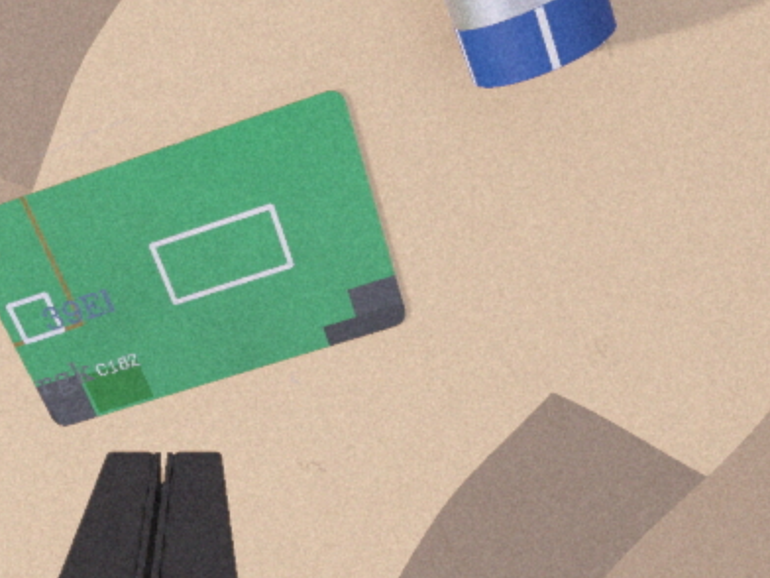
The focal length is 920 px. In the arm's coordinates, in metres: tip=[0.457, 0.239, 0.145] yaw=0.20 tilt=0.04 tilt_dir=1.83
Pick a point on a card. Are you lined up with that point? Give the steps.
Card: at (189, 262)
Going straight down, the gripper lands at: (203, 251)
Error right in the picture ~ -0.003 m
Error up in the picture ~ -0.003 m
Picture right, in the arm's axes = (cos(yaw), sin(yaw)) = (cos(0.20), sin(0.20)) = (0.980, 0.199)
Picture up, in the arm's axes = (-sin(yaw), cos(yaw)) = (-0.199, 0.980)
Move = error right * picture right + error up * picture up = -0.003 * (0.980, 0.199) + (-0.003) * (-0.199, 0.980) = (-0.002, -0.004) m
Goal = tip + move = (0.457, 0.239) + (-0.002, -0.004) = (0.455, 0.235) m
Length of the move = sqrt((-0.002)**2 + (-0.004)**2) = 0.004 m
Lined up (within 0.02 m)? 0.004 < 0.02, so yes
